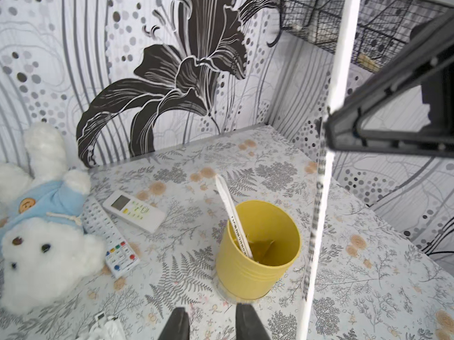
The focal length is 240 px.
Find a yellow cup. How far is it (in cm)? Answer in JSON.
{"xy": [248, 278], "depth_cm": 34.4}
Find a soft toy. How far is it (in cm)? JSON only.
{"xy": [42, 244], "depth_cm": 34.3}
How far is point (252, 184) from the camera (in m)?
0.649
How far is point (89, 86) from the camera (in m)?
0.497
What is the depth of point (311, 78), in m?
0.757
